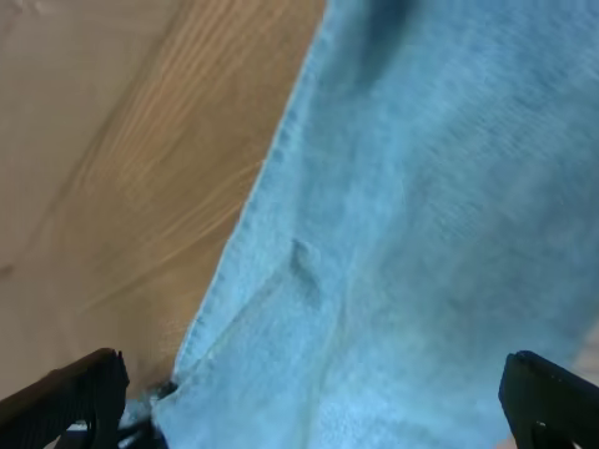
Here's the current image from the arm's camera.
[INFO] denim (x, y): (442, 225)
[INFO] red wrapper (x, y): not in the image
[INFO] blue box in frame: no
